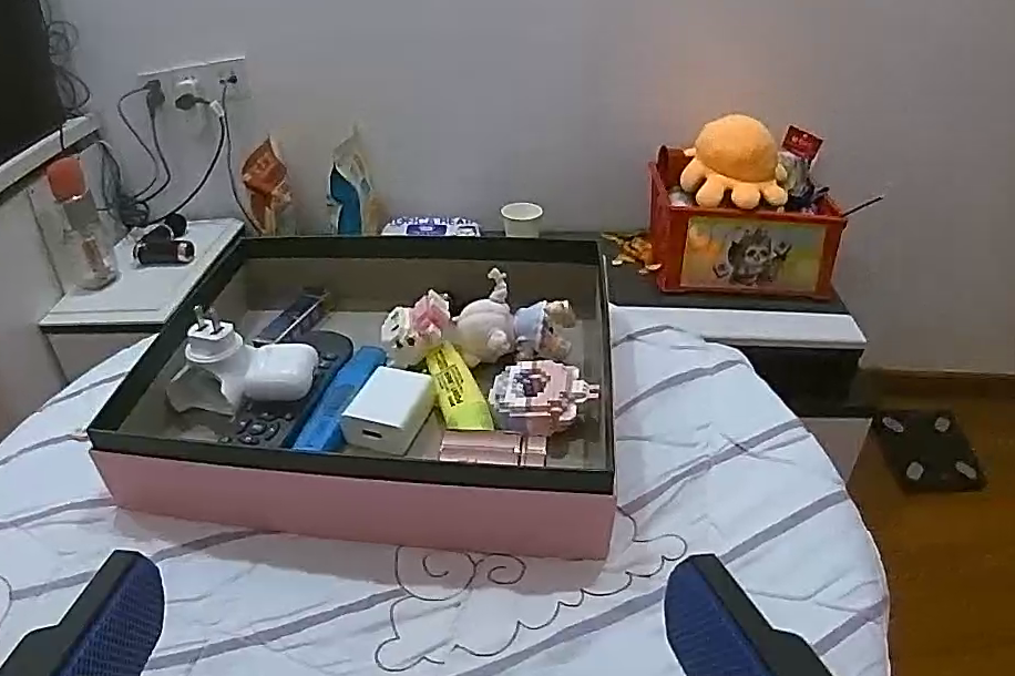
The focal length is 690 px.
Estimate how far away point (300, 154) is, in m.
1.300
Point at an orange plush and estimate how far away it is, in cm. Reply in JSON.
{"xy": [739, 156], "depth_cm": 96.7}
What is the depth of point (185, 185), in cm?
136.9
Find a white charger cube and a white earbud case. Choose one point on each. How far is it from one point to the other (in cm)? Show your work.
White charger cube: pixel (387, 406), depth ≈ 39.1 cm
White earbud case: pixel (276, 372), depth ≈ 40.5 cm
Gap in the image plane ≈ 7.0 cm
Depth gap = 40.5 − 39.1 = 1.4 cm
Distance = √(gap in the image plane² + depth gap²) = √(7.0² + 1.4²) = 7.1 cm
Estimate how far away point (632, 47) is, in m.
1.072
